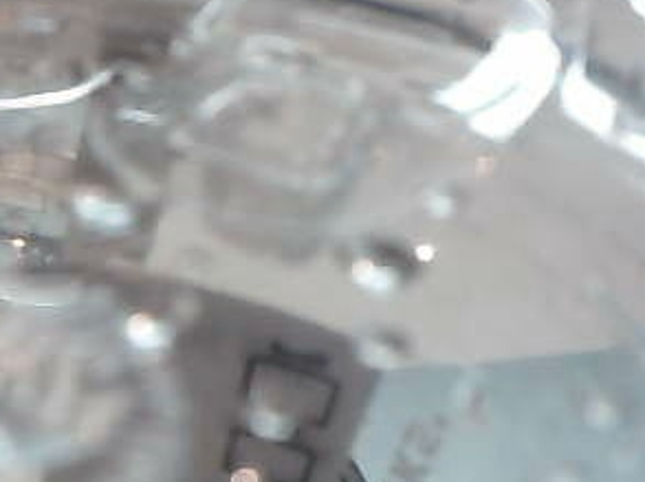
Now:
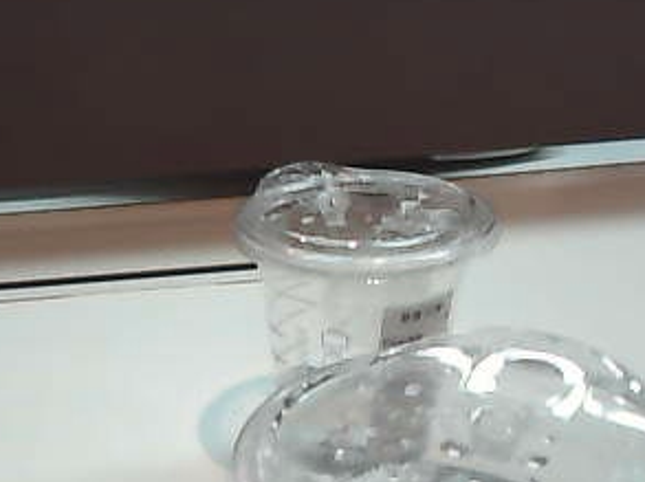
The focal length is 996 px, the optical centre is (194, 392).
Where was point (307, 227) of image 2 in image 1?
out of view
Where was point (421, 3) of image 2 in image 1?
out of view
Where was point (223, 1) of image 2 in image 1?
out of view
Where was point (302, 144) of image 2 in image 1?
out of view
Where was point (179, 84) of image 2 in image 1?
out of view
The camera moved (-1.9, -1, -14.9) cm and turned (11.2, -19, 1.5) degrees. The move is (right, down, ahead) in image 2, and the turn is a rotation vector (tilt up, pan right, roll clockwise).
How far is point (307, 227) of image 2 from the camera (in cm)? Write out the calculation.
Same point in image 1: out of view, so can't triangulate
Depth ≈ 36.5 cm
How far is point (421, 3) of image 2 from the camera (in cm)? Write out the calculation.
Same point in image 1: out of view, so can't triangulate
Depth ≈ 64.6 cm
